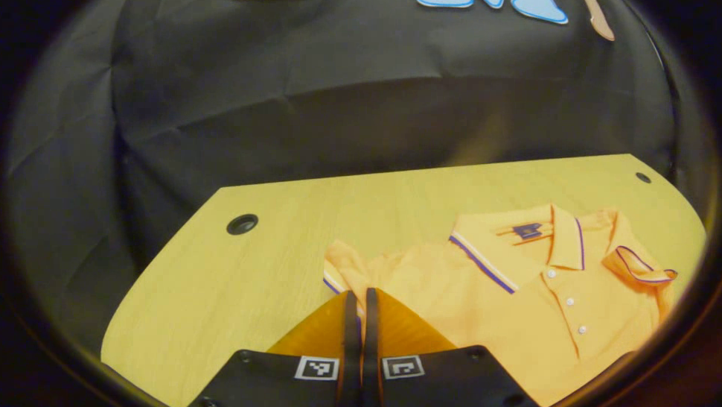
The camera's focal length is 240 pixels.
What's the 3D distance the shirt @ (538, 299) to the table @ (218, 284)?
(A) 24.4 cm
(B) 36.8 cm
(B) 36.8 cm
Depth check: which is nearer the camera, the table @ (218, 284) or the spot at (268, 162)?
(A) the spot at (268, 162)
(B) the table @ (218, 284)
(B) the table @ (218, 284)
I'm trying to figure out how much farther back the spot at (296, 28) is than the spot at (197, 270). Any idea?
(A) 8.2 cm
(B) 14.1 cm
(A) 8.2 cm
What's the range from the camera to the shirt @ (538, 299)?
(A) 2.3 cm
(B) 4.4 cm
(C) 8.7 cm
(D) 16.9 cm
(D) 16.9 cm
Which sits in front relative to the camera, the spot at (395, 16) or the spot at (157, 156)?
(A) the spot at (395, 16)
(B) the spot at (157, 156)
(A) the spot at (395, 16)
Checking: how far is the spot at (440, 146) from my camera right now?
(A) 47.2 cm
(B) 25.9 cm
(A) 47.2 cm
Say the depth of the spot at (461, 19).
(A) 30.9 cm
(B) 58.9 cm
(A) 30.9 cm
